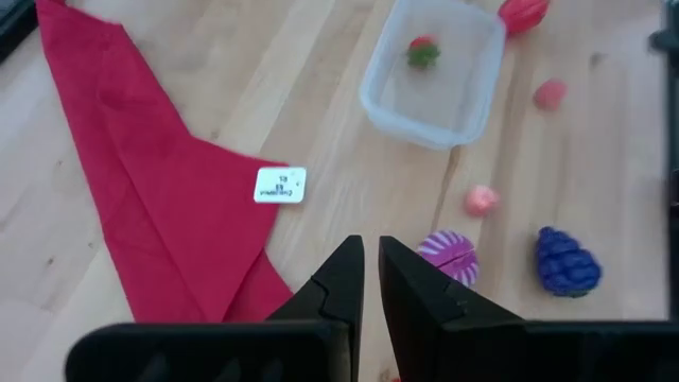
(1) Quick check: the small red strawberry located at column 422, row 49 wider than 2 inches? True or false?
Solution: False.
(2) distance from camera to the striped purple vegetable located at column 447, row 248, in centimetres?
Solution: 28.4 centimetres.
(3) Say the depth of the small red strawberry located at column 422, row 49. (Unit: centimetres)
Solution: 38.3 centimetres.
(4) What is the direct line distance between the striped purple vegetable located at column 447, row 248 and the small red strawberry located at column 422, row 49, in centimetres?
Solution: 22.9 centimetres.
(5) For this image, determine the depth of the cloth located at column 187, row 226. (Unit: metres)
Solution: 0.309 metres.
